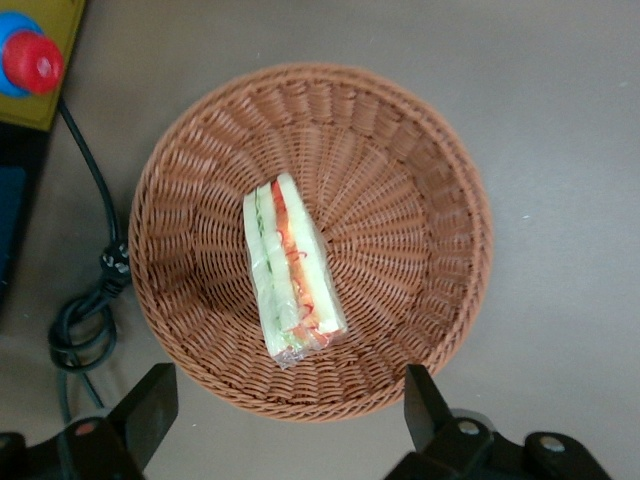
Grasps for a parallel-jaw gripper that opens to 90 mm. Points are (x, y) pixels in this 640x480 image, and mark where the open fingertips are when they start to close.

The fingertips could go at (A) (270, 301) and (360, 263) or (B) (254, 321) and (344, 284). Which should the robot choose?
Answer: B

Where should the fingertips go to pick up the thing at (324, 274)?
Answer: [[245, 305], [340, 271]]

